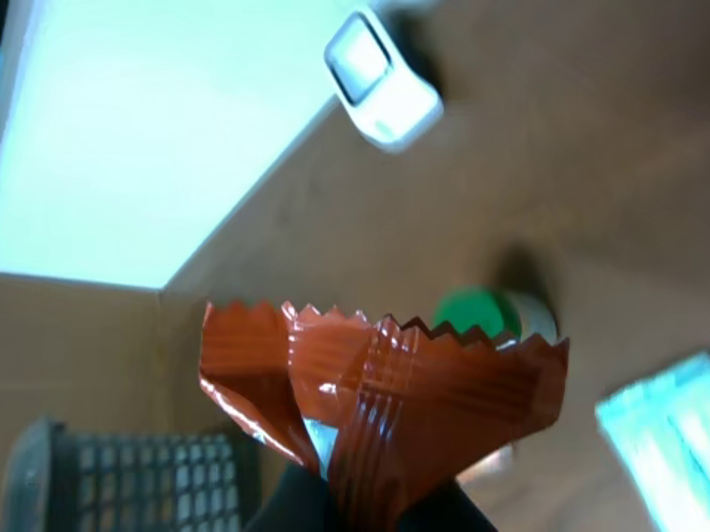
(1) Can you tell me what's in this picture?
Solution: A shiny reddish-brown wrapper with a jagged edge is held up close by a dark gripper above a brown surface, with a dark basket, a white device, a green-topped container, a teal packet and a bright white area blurred around it.
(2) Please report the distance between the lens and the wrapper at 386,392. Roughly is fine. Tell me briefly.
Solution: The wrapper at 386,392 sits about 76 mm away.
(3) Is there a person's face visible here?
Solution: No, there is no face in view.
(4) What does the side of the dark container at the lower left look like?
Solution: It has a grid of small openings.
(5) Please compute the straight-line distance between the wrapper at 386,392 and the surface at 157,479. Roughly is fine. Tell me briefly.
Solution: Around 619 mm.
